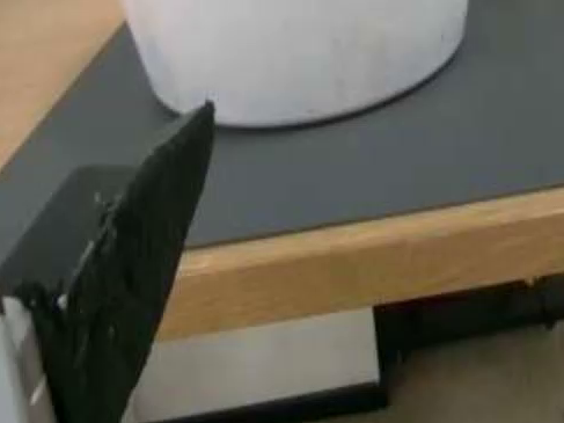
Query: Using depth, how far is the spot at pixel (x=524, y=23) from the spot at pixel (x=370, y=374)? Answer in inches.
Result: roughly 34 in
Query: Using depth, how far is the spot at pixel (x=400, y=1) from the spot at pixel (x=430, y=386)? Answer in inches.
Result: roughly 39 in
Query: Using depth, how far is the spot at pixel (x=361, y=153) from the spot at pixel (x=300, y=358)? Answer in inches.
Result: roughly 35 in
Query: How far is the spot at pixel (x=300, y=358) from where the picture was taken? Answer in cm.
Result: It's roughly 114 cm from the lens.
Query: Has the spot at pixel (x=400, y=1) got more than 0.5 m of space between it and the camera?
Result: Nope
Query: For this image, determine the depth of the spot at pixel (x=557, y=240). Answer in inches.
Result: The spot at pixel (x=557, y=240) sits about 9 in away.
